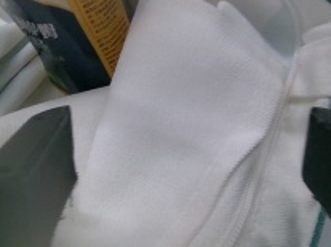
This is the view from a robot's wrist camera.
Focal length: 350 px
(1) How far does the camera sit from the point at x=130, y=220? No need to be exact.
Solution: The point at x=130, y=220 sits about 12 centimeters away.
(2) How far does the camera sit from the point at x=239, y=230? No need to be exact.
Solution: The point at x=239, y=230 sits about 11 centimeters away.
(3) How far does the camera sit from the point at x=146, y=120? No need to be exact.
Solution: The point at x=146, y=120 sits about 13 centimeters away.
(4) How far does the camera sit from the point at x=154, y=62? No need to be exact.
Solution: The point at x=154, y=62 sits about 14 centimeters away.
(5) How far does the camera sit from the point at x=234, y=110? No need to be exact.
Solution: The point at x=234, y=110 sits about 13 centimeters away.
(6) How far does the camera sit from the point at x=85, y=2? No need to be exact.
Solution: The point at x=85, y=2 sits about 13 centimeters away.
